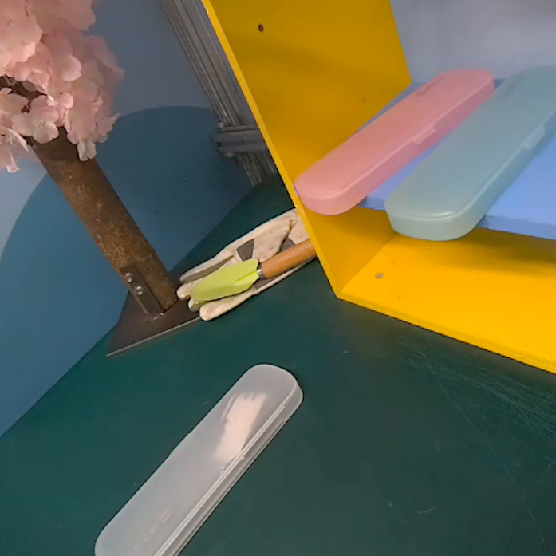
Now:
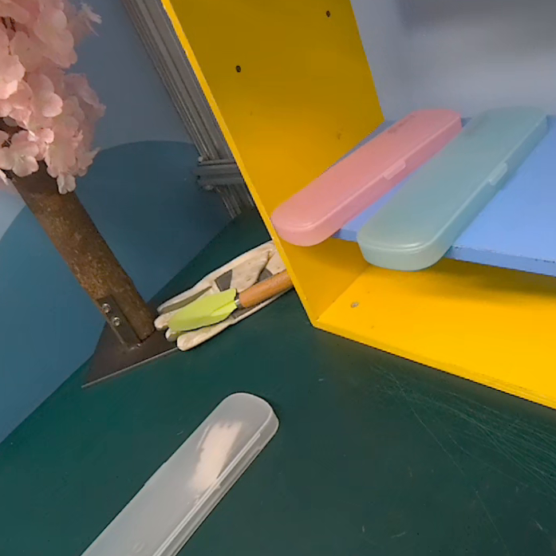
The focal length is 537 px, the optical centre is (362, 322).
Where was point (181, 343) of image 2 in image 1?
[204, 313]
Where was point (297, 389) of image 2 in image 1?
[322, 361]
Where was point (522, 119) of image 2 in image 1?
out of view
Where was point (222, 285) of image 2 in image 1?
[244, 255]
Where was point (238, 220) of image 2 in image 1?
[260, 188]
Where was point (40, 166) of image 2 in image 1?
[60, 132]
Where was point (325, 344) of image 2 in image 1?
[349, 315]
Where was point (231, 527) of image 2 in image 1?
[256, 500]
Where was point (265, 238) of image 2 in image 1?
[288, 206]
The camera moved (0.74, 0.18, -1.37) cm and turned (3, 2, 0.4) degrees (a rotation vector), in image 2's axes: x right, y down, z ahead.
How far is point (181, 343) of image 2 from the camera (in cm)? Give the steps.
Same point in image 1: (204, 313)
Lens distortion: small
Without the rotation = (204, 313) rotated by (-3, -2, -0.4) degrees = (183, 342)
Parallax in x = 183 − 181 = 2 px, too small to triangulate
Depth ≈ 68.8 cm
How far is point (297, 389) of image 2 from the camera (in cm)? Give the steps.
Same point in image 1: (322, 361)
Lens distortion: small
Without the rotation = (322, 361) rotated by (-3, -2, -0.4) degrees = (303, 390)
Parallax in x = 303 − 297 = 6 px, too small to triangulate
Depth ≈ 56.7 cm
